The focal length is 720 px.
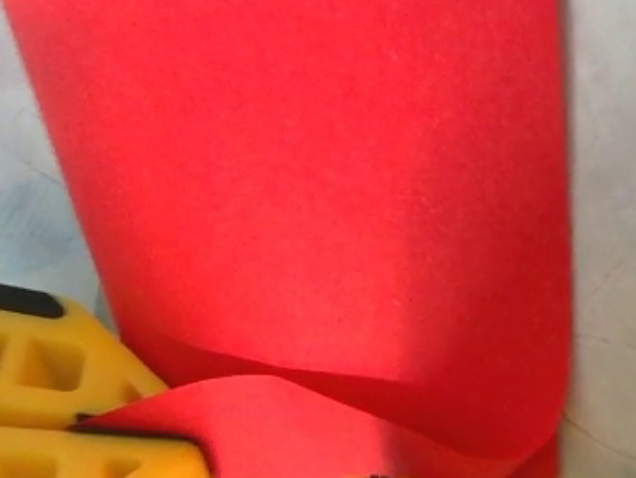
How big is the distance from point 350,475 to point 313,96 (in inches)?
2.09

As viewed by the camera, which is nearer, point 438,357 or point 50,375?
point 438,357

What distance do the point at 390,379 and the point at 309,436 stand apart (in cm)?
2.1

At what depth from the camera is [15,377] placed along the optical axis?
124 millimetres

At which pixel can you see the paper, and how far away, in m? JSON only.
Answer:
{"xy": [307, 78], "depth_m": 0.084}

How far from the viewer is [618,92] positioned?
0.197 feet

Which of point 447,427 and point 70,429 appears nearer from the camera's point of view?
point 447,427

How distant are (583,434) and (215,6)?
0.217 ft

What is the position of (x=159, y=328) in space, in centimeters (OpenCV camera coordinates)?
(-2.8, 1.6, 12.9)

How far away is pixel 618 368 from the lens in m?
0.069

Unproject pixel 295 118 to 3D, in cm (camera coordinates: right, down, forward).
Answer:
(-0.3, -1.4, 8.8)

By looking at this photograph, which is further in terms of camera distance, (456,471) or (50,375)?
(50,375)

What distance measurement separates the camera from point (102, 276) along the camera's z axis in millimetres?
140

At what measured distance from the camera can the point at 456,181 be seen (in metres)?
0.074

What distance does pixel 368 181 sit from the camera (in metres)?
0.082

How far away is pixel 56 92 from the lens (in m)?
0.128

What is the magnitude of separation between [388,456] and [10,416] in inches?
2.56

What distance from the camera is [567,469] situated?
0.077 m
